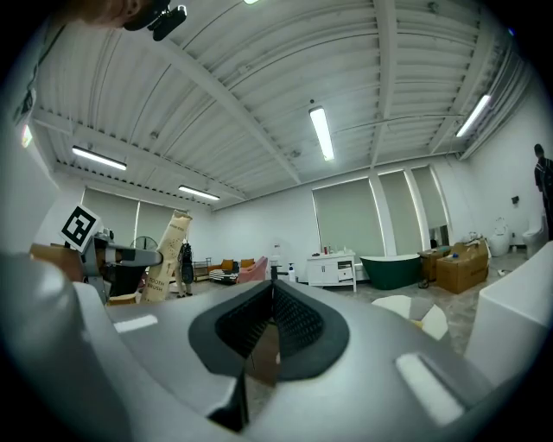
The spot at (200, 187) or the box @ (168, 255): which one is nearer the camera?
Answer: the box @ (168, 255)
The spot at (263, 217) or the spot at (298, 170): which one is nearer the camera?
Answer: the spot at (298, 170)
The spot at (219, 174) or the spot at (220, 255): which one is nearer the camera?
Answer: the spot at (219, 174)
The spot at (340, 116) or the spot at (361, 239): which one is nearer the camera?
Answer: the spot at (340, 116)
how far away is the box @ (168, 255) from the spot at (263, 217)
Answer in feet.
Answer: about 12.4 feet
